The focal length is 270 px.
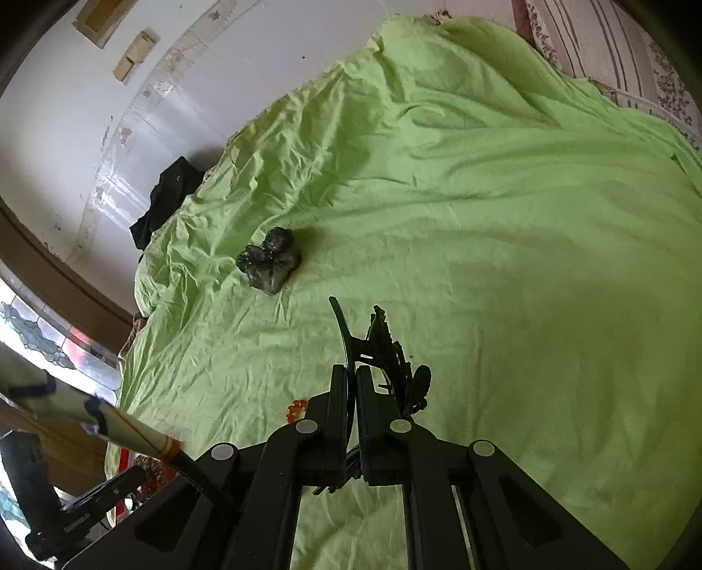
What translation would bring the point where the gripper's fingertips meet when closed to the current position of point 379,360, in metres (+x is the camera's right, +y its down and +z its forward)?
(0.016, -0.006, 0.004)

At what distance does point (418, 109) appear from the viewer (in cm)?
25.3

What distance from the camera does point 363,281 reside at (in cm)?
27.8

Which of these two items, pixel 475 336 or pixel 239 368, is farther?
pixel 239 368

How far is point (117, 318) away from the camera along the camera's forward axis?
102.0 cm

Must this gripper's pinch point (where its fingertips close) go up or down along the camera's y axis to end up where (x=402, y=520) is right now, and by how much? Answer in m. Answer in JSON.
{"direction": "down", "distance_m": 0.109}

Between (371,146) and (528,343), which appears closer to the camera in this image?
(528,343)

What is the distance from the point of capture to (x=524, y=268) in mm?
173

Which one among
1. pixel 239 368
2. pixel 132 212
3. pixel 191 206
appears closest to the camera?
pixel 239 368

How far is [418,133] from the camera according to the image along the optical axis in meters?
0.26

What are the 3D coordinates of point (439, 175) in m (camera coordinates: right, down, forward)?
(0.101, -0.136, 0.255)

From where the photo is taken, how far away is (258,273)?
1.171 ft

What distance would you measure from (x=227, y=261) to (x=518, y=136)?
20.33 inches

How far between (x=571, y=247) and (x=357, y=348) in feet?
0.60

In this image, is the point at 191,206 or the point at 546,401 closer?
the point at 546,401

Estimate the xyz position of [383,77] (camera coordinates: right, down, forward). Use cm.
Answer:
(5.1, -30.7, 27.0)

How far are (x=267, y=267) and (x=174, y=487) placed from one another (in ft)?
1.09

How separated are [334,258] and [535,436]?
0.28 meters

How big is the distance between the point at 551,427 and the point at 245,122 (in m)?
0.82

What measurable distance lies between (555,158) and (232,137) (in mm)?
493

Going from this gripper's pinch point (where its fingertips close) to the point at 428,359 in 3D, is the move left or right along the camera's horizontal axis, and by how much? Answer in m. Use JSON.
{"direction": "right", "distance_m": 0.060}

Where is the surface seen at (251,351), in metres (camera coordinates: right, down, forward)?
(-0.122, 0.064, 0.326)

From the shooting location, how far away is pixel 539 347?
0.14 meters

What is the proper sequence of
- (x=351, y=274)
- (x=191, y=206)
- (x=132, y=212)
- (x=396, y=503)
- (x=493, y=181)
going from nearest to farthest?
1. (x=396, y=503)
2. (x=493, y=181)
3. (x=351, y=274)
4. (x=191, y=206)
5. (x=132, y=212)

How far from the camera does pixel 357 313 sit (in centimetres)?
26.0

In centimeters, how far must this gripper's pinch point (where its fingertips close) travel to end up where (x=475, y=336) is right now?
10.2

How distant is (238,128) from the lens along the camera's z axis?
57.9 cm
